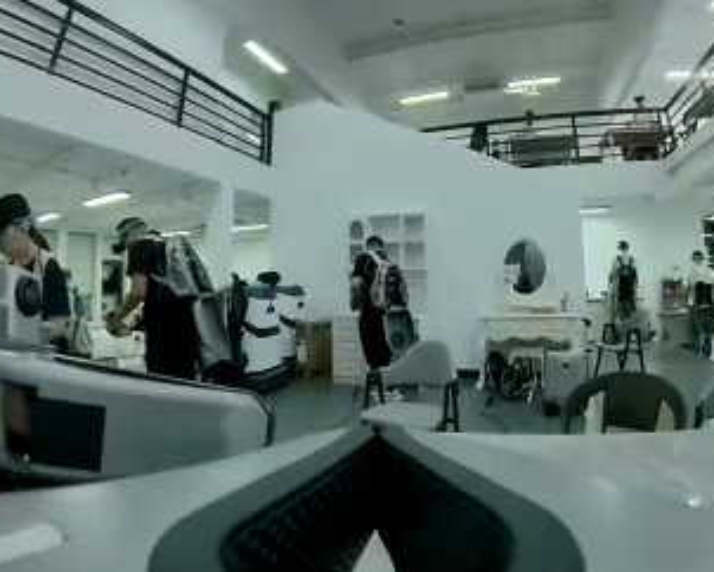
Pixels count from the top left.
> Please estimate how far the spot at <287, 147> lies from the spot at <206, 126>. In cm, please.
109.5 cm
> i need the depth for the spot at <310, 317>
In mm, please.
4263 mm
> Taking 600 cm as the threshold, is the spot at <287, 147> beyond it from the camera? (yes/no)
no
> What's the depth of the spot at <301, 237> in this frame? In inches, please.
173.0 in
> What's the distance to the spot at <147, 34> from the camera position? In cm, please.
302.4 cm
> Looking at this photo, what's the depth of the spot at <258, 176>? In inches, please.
177.9 in
